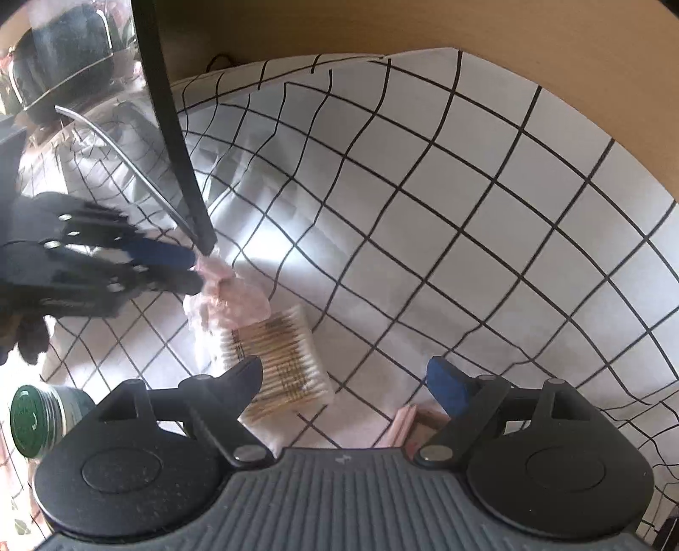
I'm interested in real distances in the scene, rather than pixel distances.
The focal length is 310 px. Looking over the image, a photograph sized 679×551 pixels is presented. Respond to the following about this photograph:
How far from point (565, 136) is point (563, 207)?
0.131 ft

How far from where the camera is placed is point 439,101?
0.160 meters

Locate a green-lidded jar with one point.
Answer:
[32, 418]

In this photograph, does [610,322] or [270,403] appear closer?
[610,322]

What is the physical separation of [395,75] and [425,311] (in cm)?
15.3

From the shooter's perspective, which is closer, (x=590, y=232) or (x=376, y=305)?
(x=590, y=232)

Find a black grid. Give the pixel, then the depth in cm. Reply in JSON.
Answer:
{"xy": [445, 237], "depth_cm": 18.2}

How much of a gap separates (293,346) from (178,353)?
0.103 meters

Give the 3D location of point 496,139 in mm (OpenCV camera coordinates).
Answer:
(87, -82, 150)

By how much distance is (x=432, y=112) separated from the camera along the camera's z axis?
0.549ft

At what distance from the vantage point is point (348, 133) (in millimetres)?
203

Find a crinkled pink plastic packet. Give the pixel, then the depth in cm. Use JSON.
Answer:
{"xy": [229, 296], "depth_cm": 22.9}

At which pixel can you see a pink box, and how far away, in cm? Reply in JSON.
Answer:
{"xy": [407, 427], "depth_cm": 16.2}

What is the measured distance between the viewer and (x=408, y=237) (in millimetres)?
191

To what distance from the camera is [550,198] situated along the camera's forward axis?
145mm

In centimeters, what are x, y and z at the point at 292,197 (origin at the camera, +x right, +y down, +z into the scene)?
(-3.8, -6.9, 23.7)

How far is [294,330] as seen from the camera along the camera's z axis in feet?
0.782

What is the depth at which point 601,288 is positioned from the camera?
141 mm

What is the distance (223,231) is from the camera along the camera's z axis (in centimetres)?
26.3

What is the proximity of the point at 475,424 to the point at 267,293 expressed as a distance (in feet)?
0.683

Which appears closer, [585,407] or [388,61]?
[585,407]
